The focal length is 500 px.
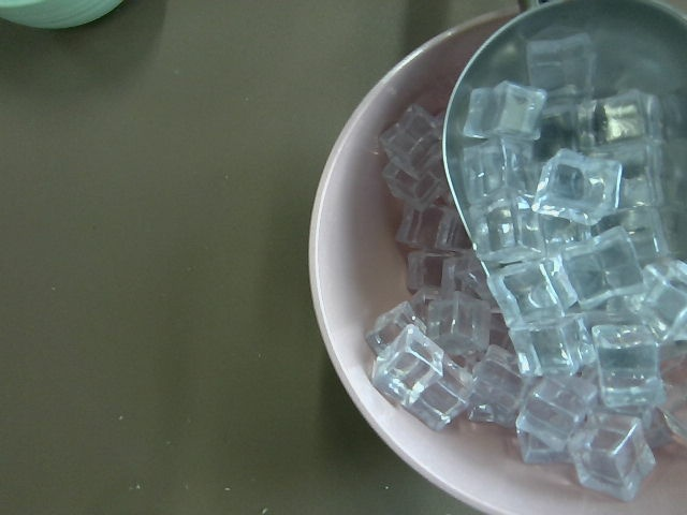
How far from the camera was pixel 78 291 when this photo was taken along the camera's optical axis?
11.87 inches

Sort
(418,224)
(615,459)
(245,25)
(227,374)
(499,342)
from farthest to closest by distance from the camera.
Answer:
(245,25), (227,374), (418,224), (499,342), (615,459)

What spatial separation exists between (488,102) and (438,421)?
13.5cm

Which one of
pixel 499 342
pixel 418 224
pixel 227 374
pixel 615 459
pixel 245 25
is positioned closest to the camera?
pixel 615 459

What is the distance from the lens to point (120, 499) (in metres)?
0.281

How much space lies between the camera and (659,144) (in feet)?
0.636

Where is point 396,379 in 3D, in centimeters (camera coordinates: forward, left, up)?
(20.5, -2.1, -5.1)

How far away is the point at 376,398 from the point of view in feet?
0.650

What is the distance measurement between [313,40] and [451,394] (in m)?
0.228

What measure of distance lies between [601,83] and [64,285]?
30.6 centimetres

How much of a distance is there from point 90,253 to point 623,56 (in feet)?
0.973

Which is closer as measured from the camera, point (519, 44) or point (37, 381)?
point (519, 44)

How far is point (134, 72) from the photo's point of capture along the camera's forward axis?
31.9 cm

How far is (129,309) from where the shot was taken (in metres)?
0.297

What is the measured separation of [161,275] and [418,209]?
158 mm

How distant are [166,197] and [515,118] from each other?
0.208 m

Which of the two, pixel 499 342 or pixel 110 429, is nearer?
pixel 499 342

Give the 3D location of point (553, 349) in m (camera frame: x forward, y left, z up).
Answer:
(0.189, -0.079, -0.036)

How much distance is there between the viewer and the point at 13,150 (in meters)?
0.319

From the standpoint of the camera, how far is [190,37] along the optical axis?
0.319 metres

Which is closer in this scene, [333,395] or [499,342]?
[499,342]

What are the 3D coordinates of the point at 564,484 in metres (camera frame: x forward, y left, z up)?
(0.201, -0.089, -0.093)

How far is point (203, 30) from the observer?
319 millimetres
